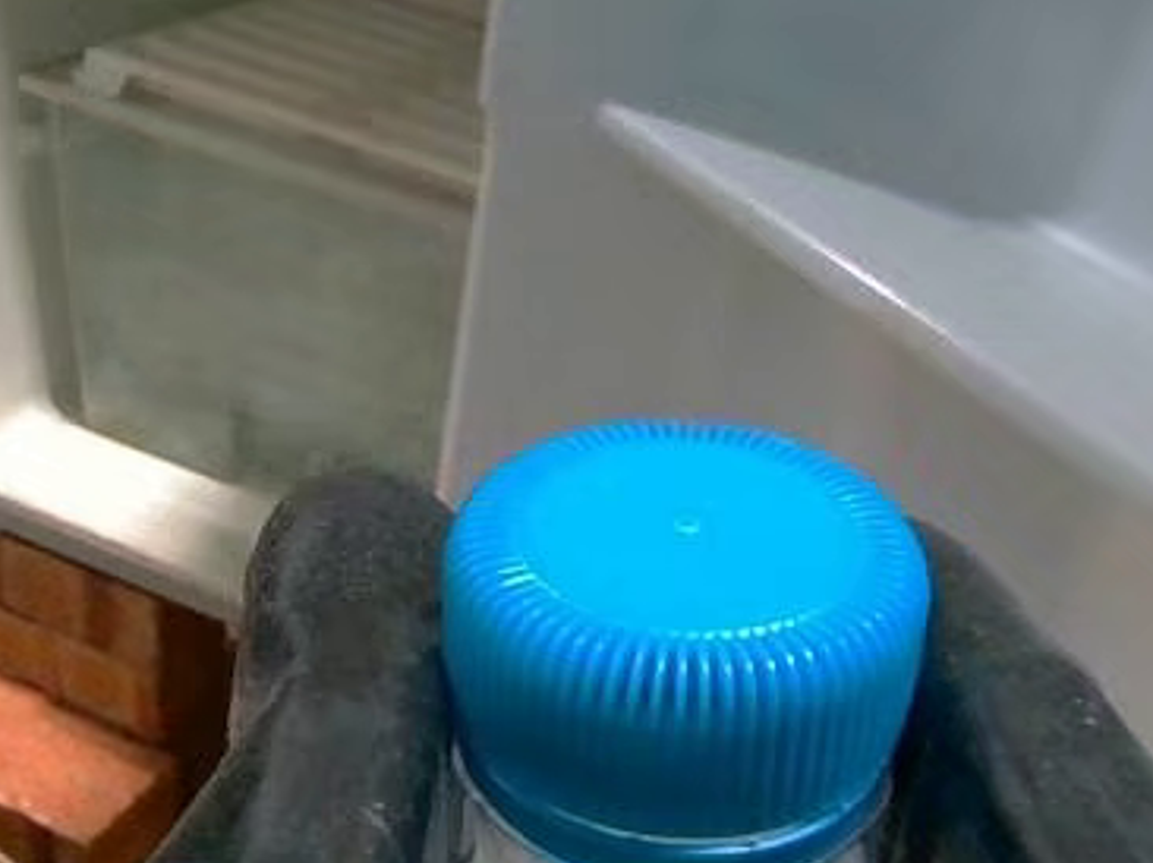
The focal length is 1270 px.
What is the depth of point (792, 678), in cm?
6.6
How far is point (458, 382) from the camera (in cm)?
43.4
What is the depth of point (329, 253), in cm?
69.8
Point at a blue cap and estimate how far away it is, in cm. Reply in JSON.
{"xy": [688, 606], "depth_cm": 6.8}
